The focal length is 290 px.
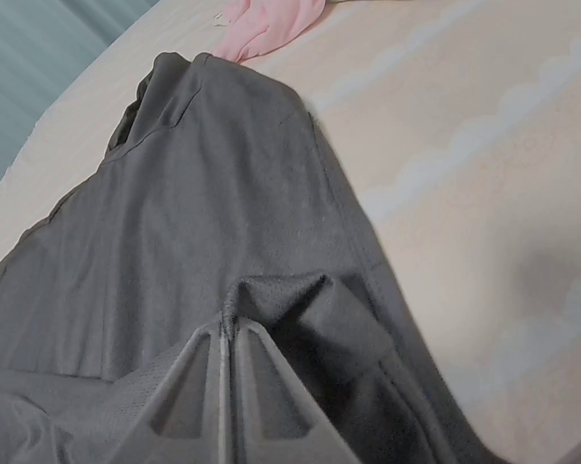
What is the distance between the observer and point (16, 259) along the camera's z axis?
297mm

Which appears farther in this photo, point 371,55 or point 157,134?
point 157,134

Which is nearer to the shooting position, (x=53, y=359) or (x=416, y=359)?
(x=416, y=359)

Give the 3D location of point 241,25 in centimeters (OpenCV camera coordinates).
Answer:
(-3.7, -18.4, 22.1)

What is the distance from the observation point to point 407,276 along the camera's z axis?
4.43 inches

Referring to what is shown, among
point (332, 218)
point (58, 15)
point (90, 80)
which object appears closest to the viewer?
point (332, 218)

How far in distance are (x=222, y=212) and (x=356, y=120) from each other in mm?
88

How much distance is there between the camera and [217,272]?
144 millimetres

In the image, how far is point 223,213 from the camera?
157 mm

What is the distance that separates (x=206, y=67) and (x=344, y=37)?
0.368ft

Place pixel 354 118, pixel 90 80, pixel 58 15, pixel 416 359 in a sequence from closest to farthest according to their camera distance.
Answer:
pixel 416 359 → pixel 354 118 → pixel 90 80 → pixel 58 15

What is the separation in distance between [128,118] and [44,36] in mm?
1558

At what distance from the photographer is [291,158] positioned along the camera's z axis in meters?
0.149

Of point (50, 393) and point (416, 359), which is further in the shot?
point (50, 393)

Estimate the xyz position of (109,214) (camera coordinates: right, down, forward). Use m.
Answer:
(-0.154, -0.010, 0.224)

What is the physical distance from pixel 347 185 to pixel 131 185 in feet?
0.539

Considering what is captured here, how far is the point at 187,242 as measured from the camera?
161 mm

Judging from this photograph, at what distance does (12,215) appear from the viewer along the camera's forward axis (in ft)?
1.436

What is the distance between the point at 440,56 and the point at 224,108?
13.7 cm

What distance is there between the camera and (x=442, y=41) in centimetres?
14.3

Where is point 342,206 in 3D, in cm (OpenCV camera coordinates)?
(2.3, -1.1, 13.3)

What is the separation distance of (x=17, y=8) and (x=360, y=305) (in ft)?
6.166

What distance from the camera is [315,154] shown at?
0.144 m
